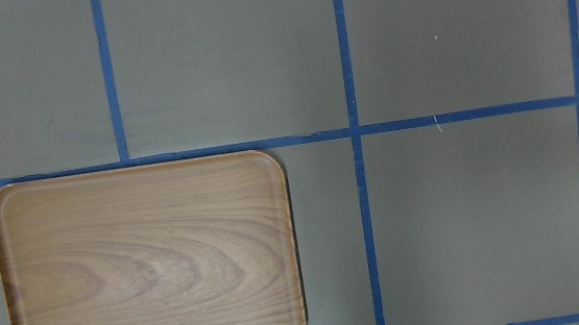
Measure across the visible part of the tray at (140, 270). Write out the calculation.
True span: about 31.2 cm
Opposite edges: (5, 289), (294, 249)
Span in pixels = sqrt((294 - 5)^2 + (289 - 249)^2) = 292 px
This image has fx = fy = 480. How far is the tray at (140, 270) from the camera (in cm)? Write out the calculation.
Distance from the camera = focal length * true span / span in pixels = 480 * 31.2 / 292 = 51.3 cm
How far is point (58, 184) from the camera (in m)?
0.508
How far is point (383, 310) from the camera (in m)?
0.535
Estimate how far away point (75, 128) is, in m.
0.504
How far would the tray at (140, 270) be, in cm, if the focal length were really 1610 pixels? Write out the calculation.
Distance from the camera = focal length * true span / span in pixels = 1610 * 31.2 / 292 = 172.0 cm
